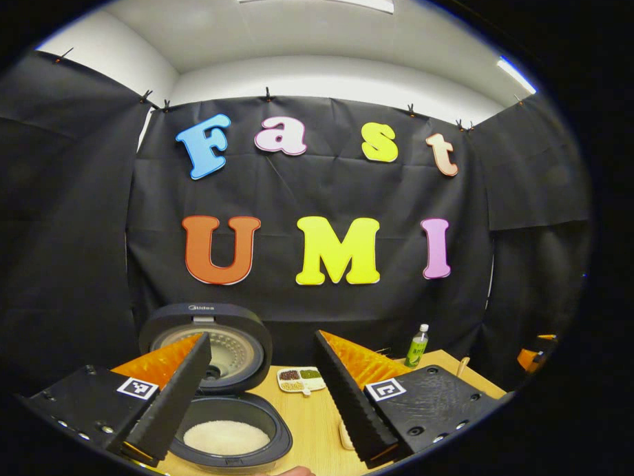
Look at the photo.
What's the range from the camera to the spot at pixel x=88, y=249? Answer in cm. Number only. 46.9
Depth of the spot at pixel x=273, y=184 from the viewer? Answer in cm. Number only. 87.3
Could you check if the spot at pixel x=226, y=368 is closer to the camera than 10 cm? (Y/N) N
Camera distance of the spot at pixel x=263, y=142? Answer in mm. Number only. 865
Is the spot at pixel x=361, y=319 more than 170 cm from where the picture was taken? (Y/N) N
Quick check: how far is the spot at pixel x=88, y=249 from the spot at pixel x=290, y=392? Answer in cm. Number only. 92.5
